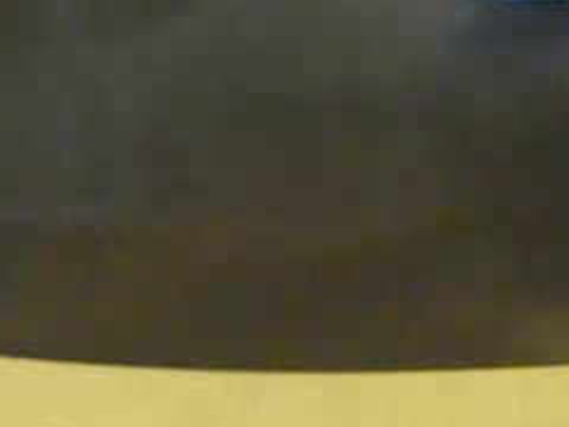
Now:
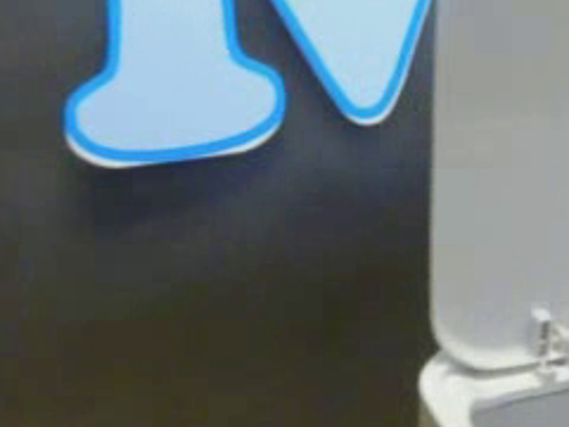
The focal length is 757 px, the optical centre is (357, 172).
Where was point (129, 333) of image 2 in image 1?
[487, 138]
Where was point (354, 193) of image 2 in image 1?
out of view
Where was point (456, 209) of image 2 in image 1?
out of view
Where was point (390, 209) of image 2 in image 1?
out of view
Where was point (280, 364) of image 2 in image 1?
out of view
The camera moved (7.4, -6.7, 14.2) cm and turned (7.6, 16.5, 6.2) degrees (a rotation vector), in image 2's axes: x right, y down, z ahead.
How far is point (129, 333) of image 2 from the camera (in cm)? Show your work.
In image 1: (487, 138)
Lens distortion: too large to triangulate
Depth by eye: about 44.8 cm
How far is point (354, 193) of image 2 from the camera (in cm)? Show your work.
In image 1: out of view, so can't triangulate
Depth by eye: about 49.3 cm
